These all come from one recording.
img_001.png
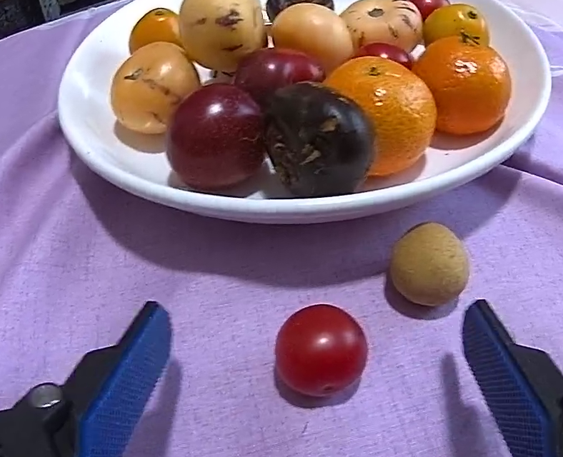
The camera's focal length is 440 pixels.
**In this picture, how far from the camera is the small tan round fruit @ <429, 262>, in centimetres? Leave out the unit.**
13.2

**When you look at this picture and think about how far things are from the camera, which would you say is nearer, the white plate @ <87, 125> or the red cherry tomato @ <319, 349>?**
red cherry tomato

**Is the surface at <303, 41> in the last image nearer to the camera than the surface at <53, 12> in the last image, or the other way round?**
surface at <303, 41> in the last image

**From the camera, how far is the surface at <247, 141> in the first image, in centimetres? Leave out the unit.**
15.6

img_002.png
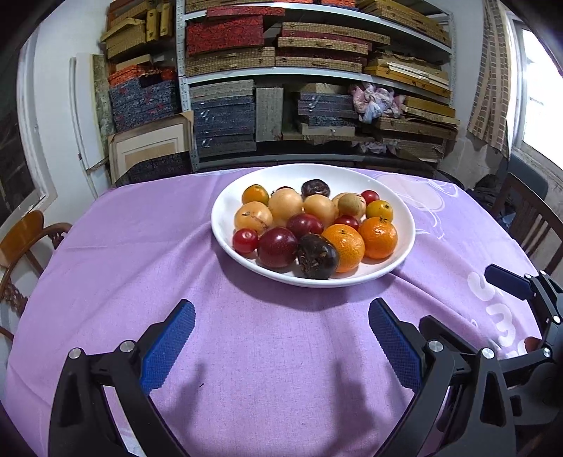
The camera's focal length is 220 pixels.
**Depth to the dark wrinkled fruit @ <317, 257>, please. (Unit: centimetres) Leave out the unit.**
17.6

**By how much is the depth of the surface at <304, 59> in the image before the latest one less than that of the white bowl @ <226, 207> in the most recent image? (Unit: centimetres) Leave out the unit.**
10.0

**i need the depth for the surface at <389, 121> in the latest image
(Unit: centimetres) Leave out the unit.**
108.2

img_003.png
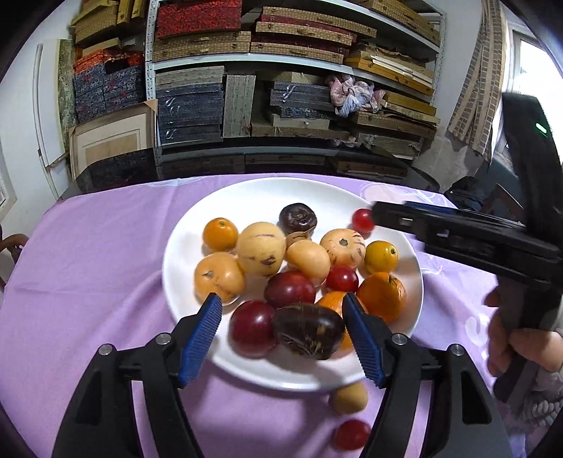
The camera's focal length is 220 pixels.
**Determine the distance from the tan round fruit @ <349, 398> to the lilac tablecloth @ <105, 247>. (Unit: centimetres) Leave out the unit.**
31.9

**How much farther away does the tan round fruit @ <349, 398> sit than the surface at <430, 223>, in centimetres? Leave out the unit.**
2.1

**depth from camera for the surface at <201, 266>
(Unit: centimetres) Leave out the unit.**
16.6

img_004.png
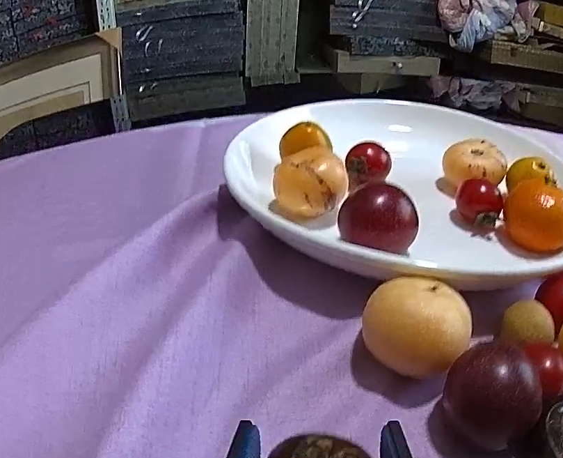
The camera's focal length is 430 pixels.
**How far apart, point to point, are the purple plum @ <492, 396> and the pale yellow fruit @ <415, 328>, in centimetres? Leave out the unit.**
3.9

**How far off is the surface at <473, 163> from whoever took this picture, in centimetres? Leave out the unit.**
26.9

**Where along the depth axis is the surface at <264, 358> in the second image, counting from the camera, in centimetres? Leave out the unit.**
15.8

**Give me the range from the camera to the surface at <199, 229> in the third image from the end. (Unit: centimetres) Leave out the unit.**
26.1

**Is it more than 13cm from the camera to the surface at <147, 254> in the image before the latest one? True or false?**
true

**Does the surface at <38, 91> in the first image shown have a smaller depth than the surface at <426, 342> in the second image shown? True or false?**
false

